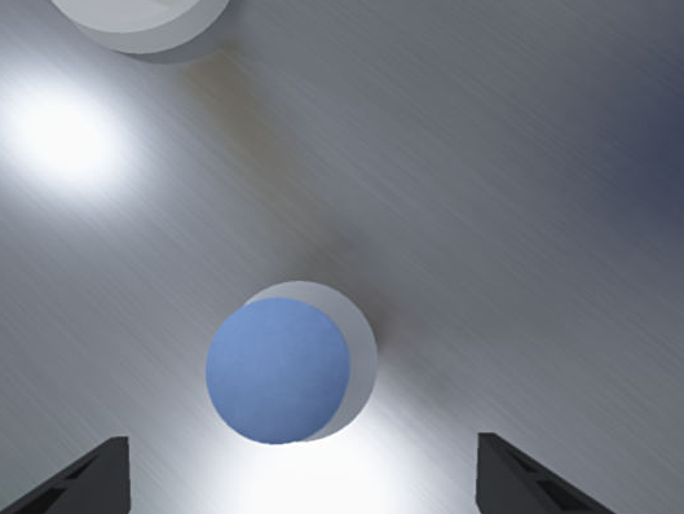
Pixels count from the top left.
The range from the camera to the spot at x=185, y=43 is 23.4 cm.
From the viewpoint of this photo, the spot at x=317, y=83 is 22.7 cm away.
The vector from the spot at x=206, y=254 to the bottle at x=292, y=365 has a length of 12.6 cm.
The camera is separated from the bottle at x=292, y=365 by 10.6 cm.
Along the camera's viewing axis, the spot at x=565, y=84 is 22.1 cm out.
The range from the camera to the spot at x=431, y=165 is 21.9 cm.
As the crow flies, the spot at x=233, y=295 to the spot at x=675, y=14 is 22.4 cm.
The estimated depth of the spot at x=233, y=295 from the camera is 21.6 cm.
